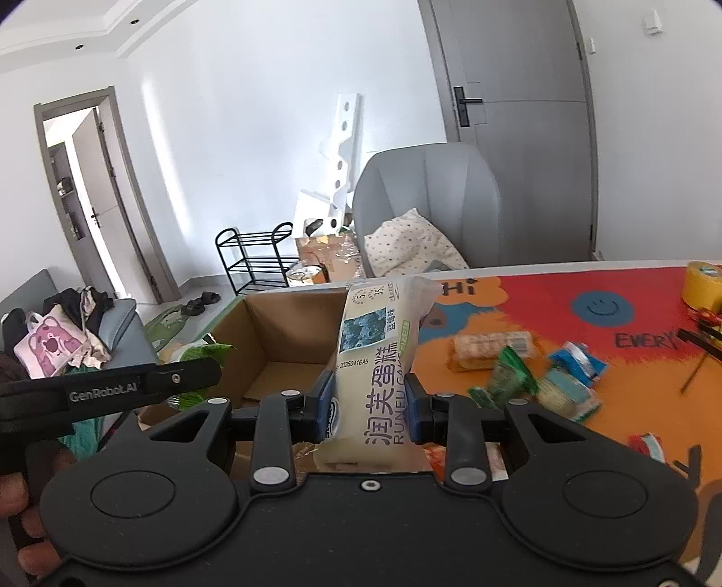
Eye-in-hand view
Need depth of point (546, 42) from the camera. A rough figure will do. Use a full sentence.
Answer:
Measured from the camera, point (546, 42) is 124 cm away.
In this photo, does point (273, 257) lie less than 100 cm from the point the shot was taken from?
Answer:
Nope
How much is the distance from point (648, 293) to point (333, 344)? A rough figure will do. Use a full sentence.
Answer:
Going straight from point (648, 293) to point (333, 344) covers 46 cm.
